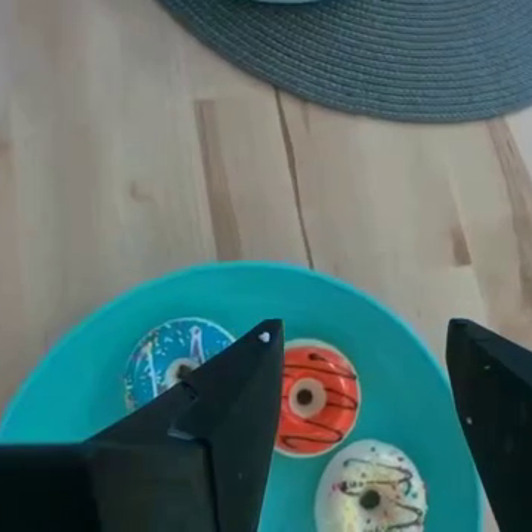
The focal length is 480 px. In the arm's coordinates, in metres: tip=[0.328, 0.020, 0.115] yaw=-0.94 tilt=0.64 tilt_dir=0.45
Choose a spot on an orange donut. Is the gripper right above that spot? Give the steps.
Orange donut: at (321, 379)
Where the gripper would land: (324, 370)
Error right in the image ≈ 0.000 m
Error up in the image ≈ -0.004 m
Image right, in the arm's axes = (cos(yaw), sin(yaw)) = (cos(-0.94), sin(-0.94)) = (0.590, -0.808)
Image up, in the arm's axes = (-sin(yaw), cos(yaw)) = (0.808, 0.590)
Move = error right × image right + error up × image up = 0.000 × (0.590, -0.808) + (-0.004) × (0.808, 0.590) = (-0.003, -0.002) m
New position = tip + move = (0.328, 0.020) + (-0.003, -0.002) = (0.325, 0.018) m
Distance to move = √((-0.003)² + (-0.002)²) = 0.004 m
Lined up (within 0.02 m)? 0.004 < 0.02, so yes
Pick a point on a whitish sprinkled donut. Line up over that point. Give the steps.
Whitish sprinkled donut: at (370, 494)
Where the gripper would land: (324, 370)
Error right in the image ≈ 0.021 m
Error up in the image ≈ -0.051 m
Image right, in the arm's axes = (cos(yaw), sin(yaw)) = (cos(-0.94), sin(-0.94)) = (0.590, -0.808)
Image up, in the arm's axes = (-sin(yaw), cos(yaw)) = (0.808, 0.590)
Move = error right × image right + error up × image up = 0.021 × (0.590, -0.808) + (-0.051) × (0.808, 0.590) = (-0.029, -0.047) m
New position = tip + move = (0.328, 0.020) + (-0.029, -0.047) = (0.299, -0.027) m
Distance to move = √((-0.029)² + (-0.047)²) = 0.055 m
Already lined up (within 0.02 m)? 0.055 ≥ 0.02, so no
